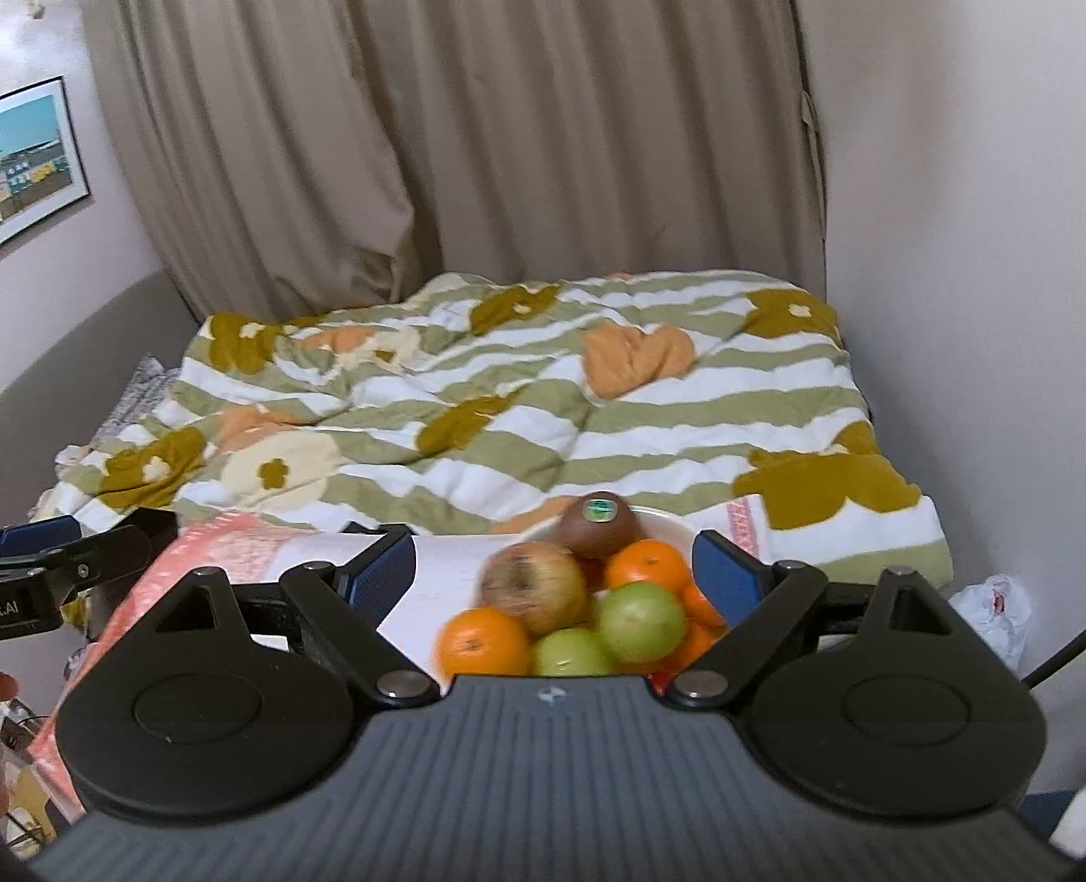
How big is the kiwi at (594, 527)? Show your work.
Real size ≈ 5.4 cm
Opposite edges: (564, 546), (628, 506)
Size in the image = √((628 - 564)² + (546 - 506)²) = 75 px
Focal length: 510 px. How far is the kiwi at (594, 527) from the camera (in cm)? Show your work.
Depth = focal length × real size / size in the image = 510 × 5.4 / 75 = 36.7 cm
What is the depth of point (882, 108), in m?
0.63
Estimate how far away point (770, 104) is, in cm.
101.3
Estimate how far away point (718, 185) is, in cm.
122.9
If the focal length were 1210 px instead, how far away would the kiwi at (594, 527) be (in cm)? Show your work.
Depth = focal length × real size / size in the image = 1210 × 5.4 / 75 = 87.1 cm
